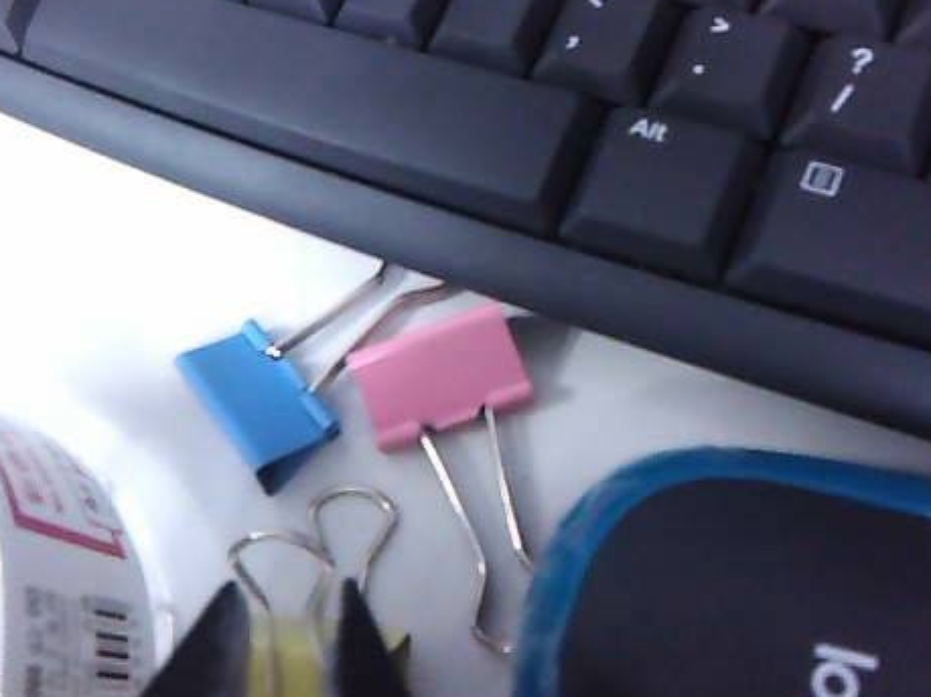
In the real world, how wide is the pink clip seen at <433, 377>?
About 0.6 inches.
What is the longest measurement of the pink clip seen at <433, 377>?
I'd guess 1.0 inches.
